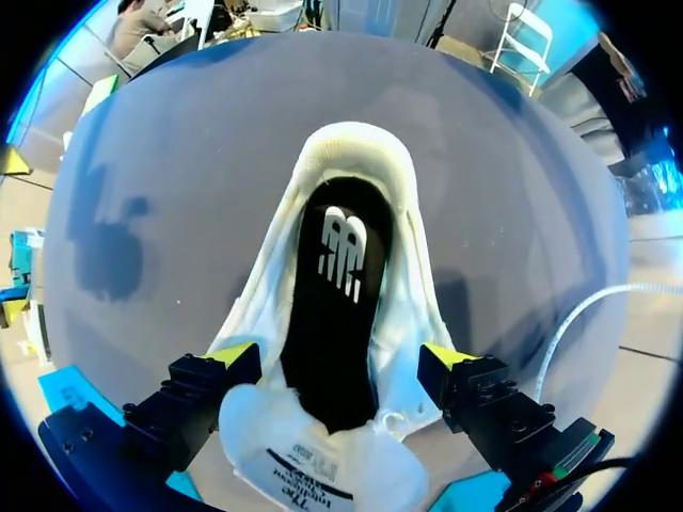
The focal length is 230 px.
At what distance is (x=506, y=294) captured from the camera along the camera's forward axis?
18.9 centimetres

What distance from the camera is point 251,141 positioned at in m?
0.191

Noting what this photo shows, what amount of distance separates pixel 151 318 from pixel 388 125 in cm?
33.1

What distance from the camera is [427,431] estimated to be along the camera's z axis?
18.2cm

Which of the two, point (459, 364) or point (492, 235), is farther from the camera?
point (492, 235)

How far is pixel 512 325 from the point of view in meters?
0.188

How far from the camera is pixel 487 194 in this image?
19.2cm

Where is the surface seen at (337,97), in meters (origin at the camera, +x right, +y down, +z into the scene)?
(-0.002, -0.174, 0.194)

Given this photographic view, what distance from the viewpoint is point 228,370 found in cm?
7.0

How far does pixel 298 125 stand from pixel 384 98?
0.324 feet

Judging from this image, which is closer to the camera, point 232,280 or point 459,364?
point 459,364

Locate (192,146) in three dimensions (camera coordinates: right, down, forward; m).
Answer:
(-0.166, -0.129, 0.190)

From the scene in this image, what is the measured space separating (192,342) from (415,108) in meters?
0.341

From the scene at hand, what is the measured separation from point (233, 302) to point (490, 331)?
25.4cm

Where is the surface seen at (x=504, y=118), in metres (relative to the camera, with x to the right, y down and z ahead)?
(0.222, -0.193, 0.197)

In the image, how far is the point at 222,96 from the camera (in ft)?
0.633

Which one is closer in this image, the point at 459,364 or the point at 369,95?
the point at 459,364

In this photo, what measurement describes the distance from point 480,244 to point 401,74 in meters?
0.221

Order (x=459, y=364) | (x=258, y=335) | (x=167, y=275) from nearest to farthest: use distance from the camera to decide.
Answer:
(x=459, y=364) → (x=258, y=335) → (x=167, y=275)

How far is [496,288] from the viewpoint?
0.189 meters

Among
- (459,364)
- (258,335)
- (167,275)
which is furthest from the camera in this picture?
(167,275)

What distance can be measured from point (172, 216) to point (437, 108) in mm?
314

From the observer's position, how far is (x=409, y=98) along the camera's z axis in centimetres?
19.5
